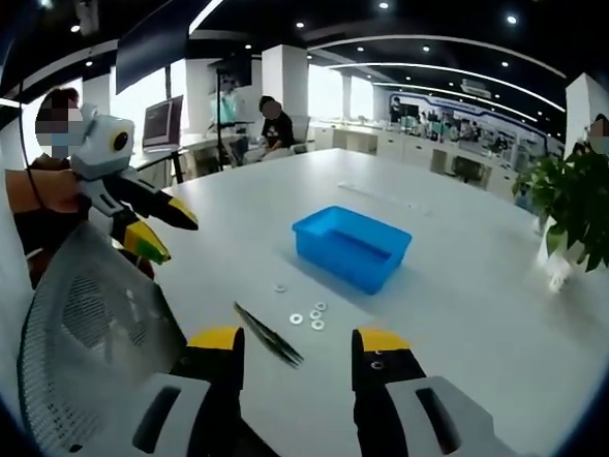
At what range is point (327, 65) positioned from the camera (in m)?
4.249

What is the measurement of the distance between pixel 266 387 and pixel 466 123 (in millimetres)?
5870

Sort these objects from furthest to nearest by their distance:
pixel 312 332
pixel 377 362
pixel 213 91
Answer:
1. pixel 213 91
2. pixel 312 332
3. pixel 377 362

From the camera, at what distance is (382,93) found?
16.287 feet

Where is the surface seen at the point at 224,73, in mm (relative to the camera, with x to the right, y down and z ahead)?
(-742, -1473, 1597)

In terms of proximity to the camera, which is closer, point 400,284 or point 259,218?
point 400,284

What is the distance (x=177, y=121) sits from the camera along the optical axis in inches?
28.23

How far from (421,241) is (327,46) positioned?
471.1cm

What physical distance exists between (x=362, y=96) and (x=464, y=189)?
5582mm

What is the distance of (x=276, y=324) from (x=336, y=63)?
589.7 centimetres

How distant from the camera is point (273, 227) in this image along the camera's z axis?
0.455 m

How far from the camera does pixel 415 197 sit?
24.80 inches

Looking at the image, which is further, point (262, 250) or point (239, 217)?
point (239, 217)

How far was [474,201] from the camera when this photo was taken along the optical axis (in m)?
0.659

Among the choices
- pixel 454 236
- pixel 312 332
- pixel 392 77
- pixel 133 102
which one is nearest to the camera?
pixel 312 332

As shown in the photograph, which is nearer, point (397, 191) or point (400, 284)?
point (400, 284)

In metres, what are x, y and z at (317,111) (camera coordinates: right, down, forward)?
(0.318, -2.669, 4.470)

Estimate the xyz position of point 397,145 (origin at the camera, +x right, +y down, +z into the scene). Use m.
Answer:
(1.204, -1.076, 2.504)

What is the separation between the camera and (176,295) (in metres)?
0.276

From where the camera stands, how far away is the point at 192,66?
300.3 cm

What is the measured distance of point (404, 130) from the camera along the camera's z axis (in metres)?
4.575

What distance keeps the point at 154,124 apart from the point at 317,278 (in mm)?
1031

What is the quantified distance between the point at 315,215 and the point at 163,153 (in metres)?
0.786
